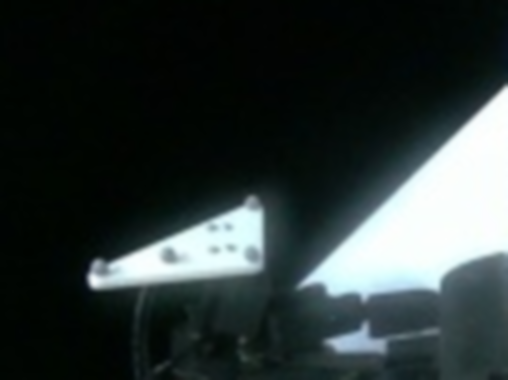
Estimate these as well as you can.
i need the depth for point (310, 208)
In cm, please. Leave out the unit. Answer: 125
